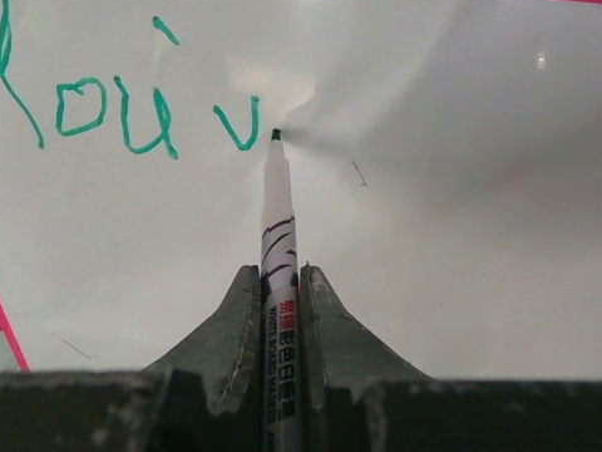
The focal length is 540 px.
1. At what distance from the camera does pixel 539,224 appear?
A. 0.131 meters B. 0.064 meters C. 0.187 meters D. 0.092 meters
C
2. Compared with pixel 77,91, is pixel 270,49 closer to the camera?
A. Yes B. No
A
3. Is pixel 592,367 less than 0.1 meters from the camera?
A. No B. Yes
A
4. Is pixel 137,448 at a shallower depth than pixel 447,256?
A. Yes B. No
A
5. pixel 449,150 further than 0.3 meters from cam
A. Yes B. No
B
6. What is the distance between pixel 449,150 and pixel 592,367, measured point to point?
A. 0.186 meters B. 0.041 meters C. 0.112 meters D. 0.068 meters
C
